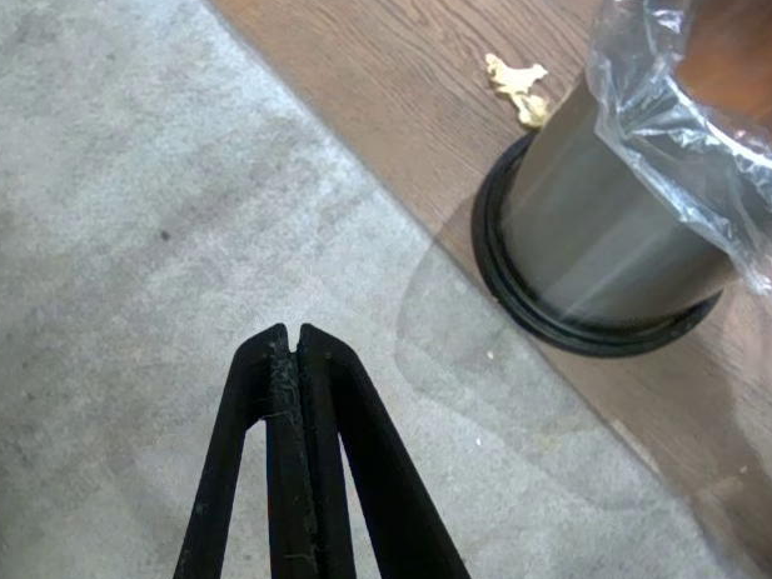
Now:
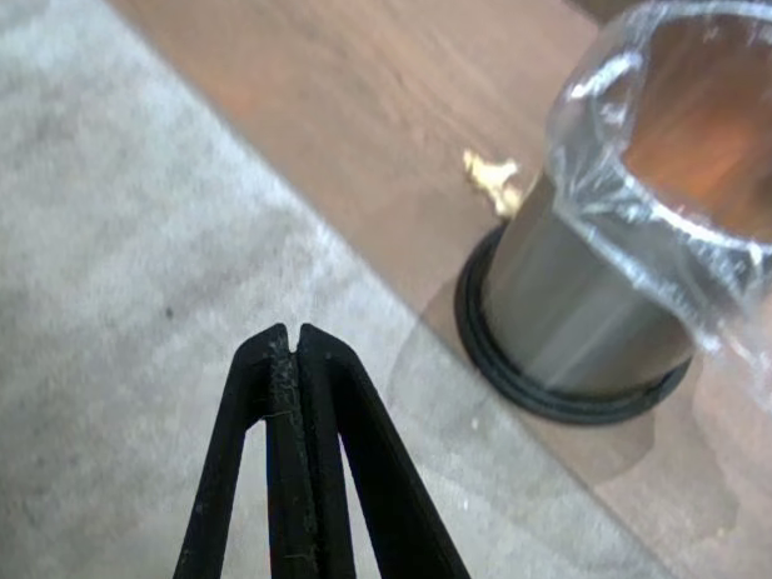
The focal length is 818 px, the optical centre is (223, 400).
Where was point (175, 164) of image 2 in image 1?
[170, 69]
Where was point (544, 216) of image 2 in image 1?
[579, 134]
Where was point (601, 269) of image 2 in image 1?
[639, 195]
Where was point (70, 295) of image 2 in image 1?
[58, 217]
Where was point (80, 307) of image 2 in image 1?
[69, 229]
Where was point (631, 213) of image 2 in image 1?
[684, 138]
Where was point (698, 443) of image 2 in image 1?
[727, 375]
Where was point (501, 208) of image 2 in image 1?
[526, 116]
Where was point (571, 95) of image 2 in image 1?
out of view
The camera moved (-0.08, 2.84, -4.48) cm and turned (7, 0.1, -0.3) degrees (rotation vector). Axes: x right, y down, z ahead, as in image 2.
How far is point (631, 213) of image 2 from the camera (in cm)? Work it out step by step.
In image 1: (684, 138)
Lens distortion: small
Corrected for the turn = (684, 138) rotated by (-7, -0.1, 0.3) degrees = (669, 247)
Parallax in x = 669 − 631 = 38 px
Pixels from centre = 669 − 223 = 446 px
Depth = (focal length × move right − pixels from centre × move ahead) ÷ parallax = (818 × (-0.08) − 446 × (-4.48)) ÷ 38 = (-65.44 − (-1998.08)) ÷ 38 = 1932.64 ÷ 38 = 50.9 cm
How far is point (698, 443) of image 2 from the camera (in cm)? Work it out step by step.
In image 1: (727, 375)
Lens distortion: small
Corrected for the turn = (727, 375) rotated by (-7, -0.1, 0.3) degrees = (727, 478)
Parallax in y = 478 − 443 = 35 px
Pixels from centre = 478 − 400 = 78 px
Depth = (focal length × move down − pixels from centre × move ahead) ÷ parallax = (818 × 2.84 − 78 × (-4.48)) ÷ 35 = (2323.12 − (-349.44)) ÷ 35 = 2672.56 ÷ 35 = 76.4 cm
